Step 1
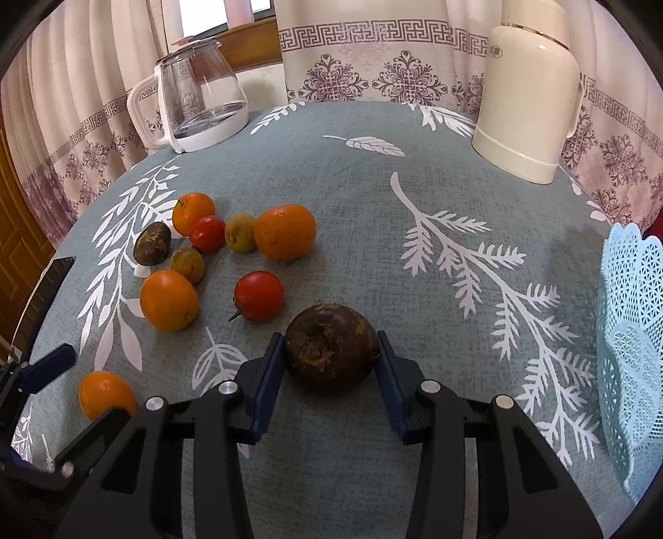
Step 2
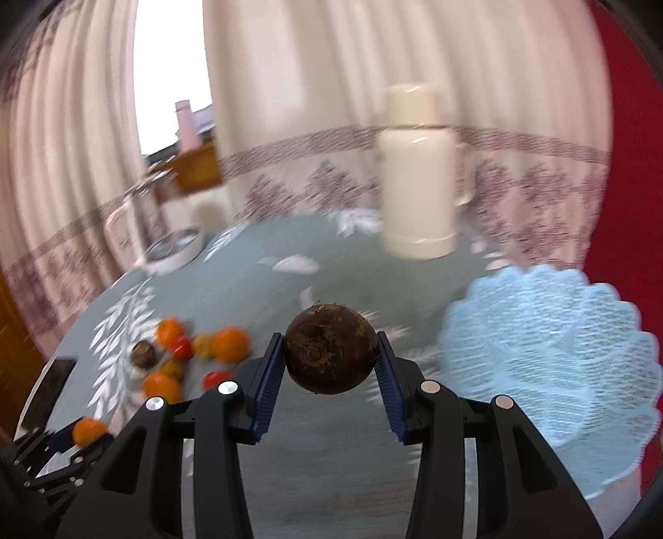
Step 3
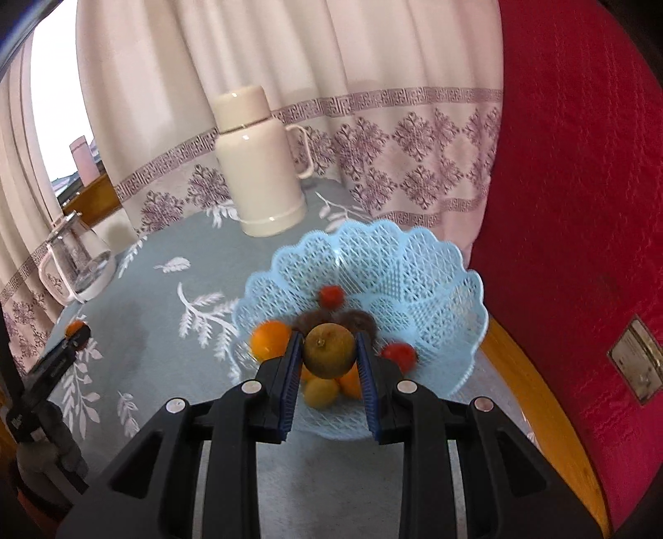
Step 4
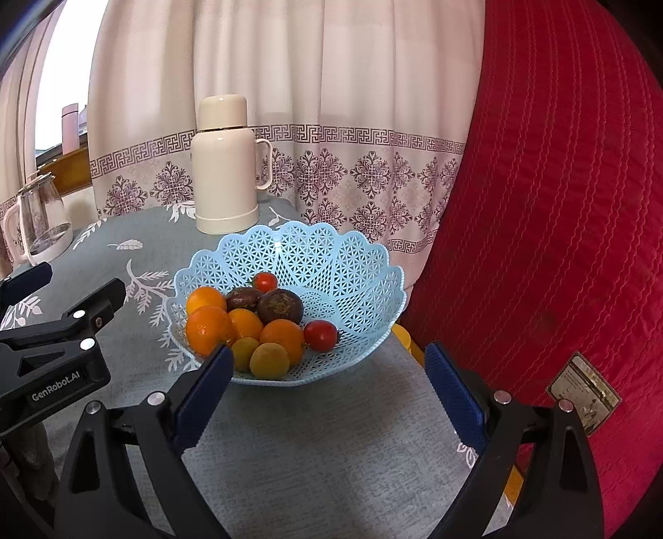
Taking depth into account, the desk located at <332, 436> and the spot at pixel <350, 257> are 191 mm apart.
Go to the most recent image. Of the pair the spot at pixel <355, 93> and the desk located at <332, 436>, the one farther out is the spot at pixel <355, 93>.
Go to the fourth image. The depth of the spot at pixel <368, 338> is 193 mm.
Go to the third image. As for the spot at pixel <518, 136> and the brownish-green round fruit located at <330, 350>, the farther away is the spot at pixel <518, 136>.
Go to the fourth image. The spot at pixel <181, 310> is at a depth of 198 mm.
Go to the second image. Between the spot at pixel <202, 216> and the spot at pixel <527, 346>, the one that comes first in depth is the spot at pixel <527, 346>.
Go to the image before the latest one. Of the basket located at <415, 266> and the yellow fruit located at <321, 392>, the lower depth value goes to the yellow fruit.
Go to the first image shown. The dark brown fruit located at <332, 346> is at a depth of 100 mm.
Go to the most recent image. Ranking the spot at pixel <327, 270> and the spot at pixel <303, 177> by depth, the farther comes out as the spot at pixel <303, 177>.
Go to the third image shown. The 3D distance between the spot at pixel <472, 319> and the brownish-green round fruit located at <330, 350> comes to 124 mm.
